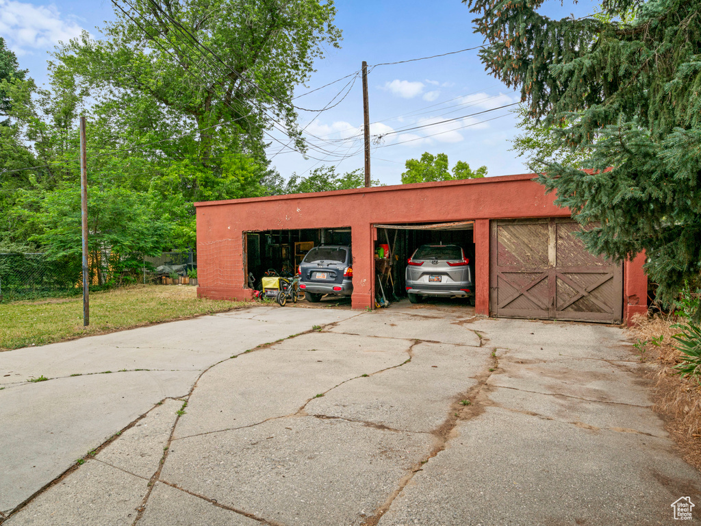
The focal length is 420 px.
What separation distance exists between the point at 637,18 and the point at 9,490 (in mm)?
8471

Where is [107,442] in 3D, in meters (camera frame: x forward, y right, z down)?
(3.37, -1.97, 1.46)

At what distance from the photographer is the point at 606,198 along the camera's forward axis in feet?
10.2

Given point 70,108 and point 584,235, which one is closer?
point 584,235

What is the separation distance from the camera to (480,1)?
593 centimetres

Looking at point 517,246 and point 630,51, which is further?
point 517,246

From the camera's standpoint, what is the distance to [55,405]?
4219 mm

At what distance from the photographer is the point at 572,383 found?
4828 mm

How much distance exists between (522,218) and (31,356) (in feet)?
31.0

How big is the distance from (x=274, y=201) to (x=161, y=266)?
41.7 feet

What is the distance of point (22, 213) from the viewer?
62.0 feet

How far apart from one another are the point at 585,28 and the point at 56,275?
1718 centimetres

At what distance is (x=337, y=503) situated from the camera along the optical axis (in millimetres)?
2516

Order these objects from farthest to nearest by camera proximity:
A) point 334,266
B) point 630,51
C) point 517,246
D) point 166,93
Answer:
point 166,93
point 334,266
point 517,246
point 630,51

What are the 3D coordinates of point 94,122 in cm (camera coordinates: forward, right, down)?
(2492, -1533, -839)

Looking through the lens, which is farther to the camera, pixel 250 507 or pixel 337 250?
pixel 337 250

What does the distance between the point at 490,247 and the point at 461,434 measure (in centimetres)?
673

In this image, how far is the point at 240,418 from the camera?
12.6ft

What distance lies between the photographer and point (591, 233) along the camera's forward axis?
3.78m

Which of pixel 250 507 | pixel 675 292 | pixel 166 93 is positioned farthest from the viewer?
pixel 166 93

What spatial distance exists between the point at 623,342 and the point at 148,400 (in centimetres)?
718

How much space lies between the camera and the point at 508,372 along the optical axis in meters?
5.30

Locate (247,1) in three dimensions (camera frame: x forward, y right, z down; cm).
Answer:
(2214, -549, -1391)
